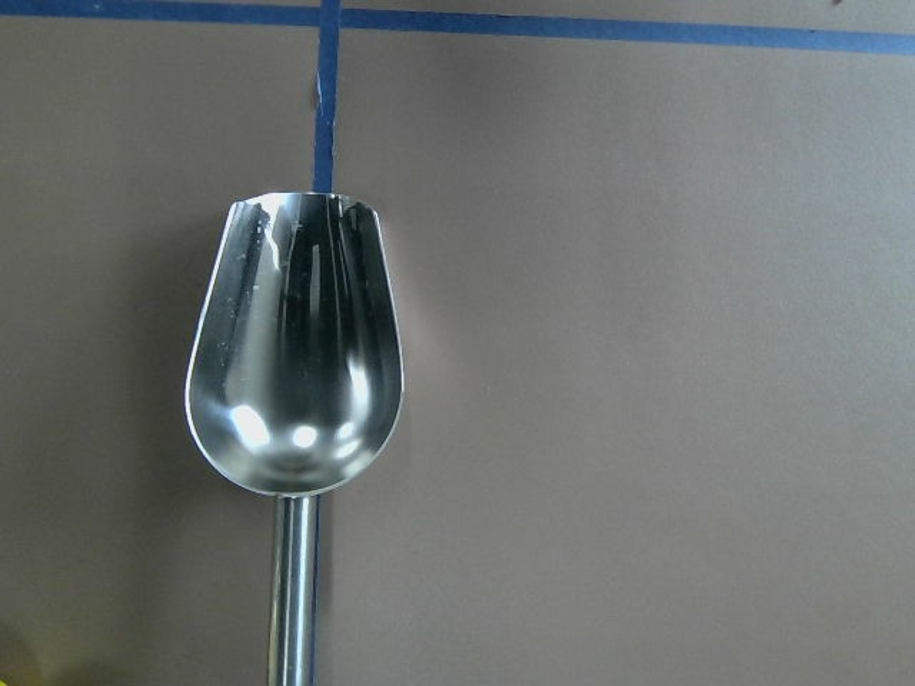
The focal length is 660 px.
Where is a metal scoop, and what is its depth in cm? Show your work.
Location: (293, 392)
Edges: (186, 410), (373, 457)
Apparent size = √((373 - 186)² + (457 - 410)²) = 193 px
True size ≈ 8.8 cm
Depth = focal length × true size / apparent size = 660 × 8.8 / 193 = 30.1 cm
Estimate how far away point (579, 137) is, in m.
0.343
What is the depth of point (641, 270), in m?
0.346
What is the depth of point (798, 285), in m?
0.347
